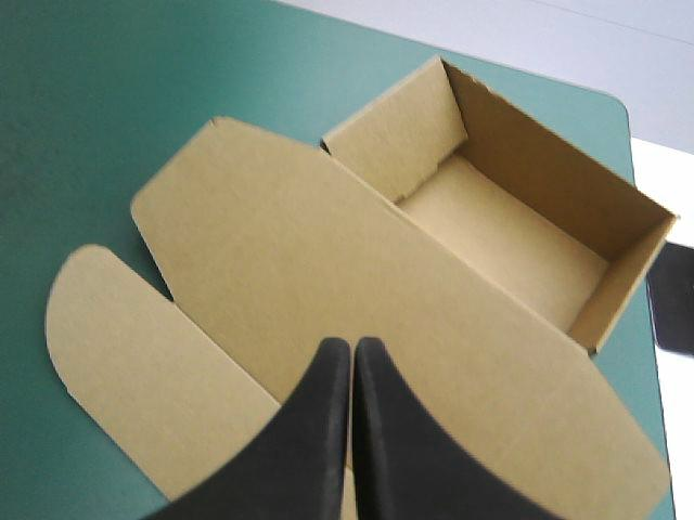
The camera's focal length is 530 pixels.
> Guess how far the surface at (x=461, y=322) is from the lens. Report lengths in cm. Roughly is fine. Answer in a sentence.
The camera sees the surface at (x=461, y=322) at a depth of 40 centimeters.
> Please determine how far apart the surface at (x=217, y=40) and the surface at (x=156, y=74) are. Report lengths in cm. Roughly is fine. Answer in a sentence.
The vector from the surface at (x=217, y=40) to the surface at (x=156, y=74) has a length of 9 centimeters.
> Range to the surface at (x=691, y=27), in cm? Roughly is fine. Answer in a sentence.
Looking through the camera, the surface at (x=691, y=27) is about 108 centimeters away.
